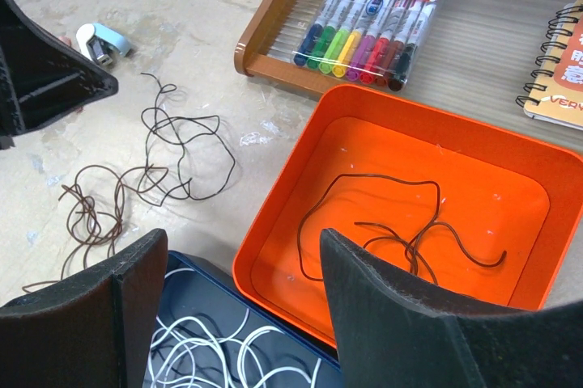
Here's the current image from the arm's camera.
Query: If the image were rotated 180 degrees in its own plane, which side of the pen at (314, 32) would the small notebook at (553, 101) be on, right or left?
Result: left
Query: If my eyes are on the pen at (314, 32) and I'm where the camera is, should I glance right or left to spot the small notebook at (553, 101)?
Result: right
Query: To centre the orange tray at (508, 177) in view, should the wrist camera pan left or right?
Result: right
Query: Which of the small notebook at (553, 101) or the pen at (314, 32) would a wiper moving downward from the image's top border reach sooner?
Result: the pen
